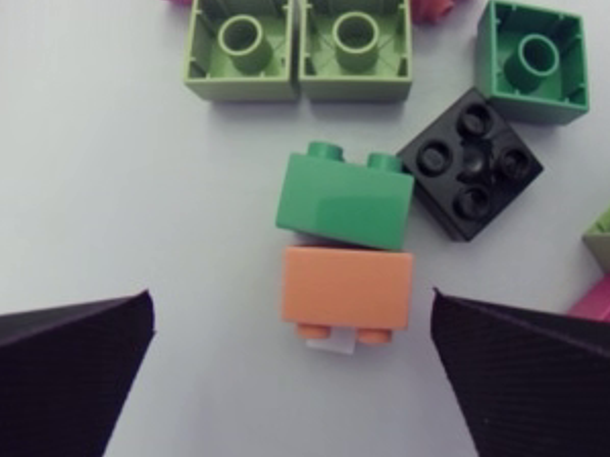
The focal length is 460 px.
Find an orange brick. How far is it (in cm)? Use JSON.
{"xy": [345, 288], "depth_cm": 10.9}
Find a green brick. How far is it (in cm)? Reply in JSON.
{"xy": [345, 192], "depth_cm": 11.2}
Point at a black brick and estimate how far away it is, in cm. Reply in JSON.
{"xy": [470, 164], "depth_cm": 12.1}
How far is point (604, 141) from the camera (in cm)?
13.1
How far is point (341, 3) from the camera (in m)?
0.133
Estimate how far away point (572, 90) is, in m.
0.118
